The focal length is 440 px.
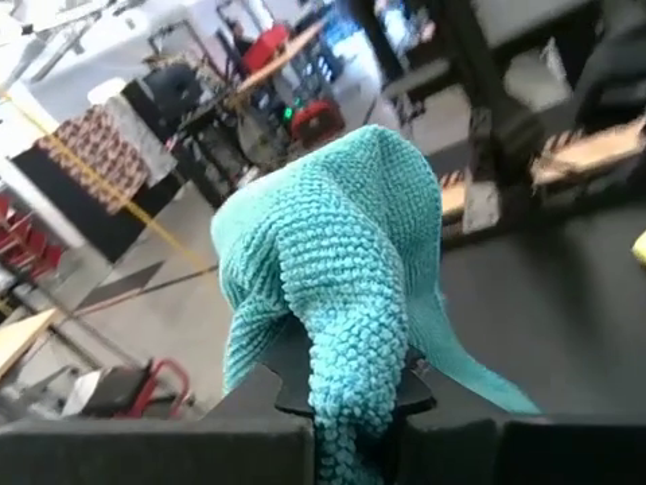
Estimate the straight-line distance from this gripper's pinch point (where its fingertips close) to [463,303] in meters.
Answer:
0.50

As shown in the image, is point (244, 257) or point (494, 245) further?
point (494, 245)

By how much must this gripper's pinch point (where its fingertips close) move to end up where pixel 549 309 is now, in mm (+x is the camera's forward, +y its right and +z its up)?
(390, 249, -54)

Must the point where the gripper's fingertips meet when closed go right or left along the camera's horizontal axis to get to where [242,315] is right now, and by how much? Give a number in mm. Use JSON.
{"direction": "left", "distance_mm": 20}

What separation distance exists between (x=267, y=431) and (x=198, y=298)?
3.31 metres

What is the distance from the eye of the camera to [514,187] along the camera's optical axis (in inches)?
24.80

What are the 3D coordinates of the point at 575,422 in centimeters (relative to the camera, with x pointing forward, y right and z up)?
(3.6, 2.0, -1.5)

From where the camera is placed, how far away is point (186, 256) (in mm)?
3995

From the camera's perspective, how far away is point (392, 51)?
98.1 cm

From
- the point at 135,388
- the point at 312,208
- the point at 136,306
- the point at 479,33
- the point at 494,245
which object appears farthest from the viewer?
the point at 136,306

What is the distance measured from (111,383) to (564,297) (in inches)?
89.77

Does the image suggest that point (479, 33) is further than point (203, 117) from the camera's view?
No

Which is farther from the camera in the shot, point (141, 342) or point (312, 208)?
point (141, 342)

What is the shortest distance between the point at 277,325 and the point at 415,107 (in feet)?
3.39

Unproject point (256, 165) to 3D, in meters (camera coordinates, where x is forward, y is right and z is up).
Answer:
(4.623, -0.718, 0.823)

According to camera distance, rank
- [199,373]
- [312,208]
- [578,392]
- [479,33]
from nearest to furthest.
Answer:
[312,208], [578,392], [479,33], [199,373]

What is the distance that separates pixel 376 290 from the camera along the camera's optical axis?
79 mm

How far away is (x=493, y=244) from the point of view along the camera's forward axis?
2.087 feet

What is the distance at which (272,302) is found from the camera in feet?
0.29

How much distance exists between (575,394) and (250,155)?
4472 millimetres

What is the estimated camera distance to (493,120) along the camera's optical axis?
1.822 ft

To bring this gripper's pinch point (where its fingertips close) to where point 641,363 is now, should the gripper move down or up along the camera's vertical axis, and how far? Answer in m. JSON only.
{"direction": "down", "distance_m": 0.088}

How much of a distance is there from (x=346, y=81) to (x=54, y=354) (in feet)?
13.38

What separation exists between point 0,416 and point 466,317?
242.7cm

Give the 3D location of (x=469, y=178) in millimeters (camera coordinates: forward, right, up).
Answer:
(777, 253, 111)

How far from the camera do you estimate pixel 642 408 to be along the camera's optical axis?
1.232 ft

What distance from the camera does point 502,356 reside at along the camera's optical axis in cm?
48.5
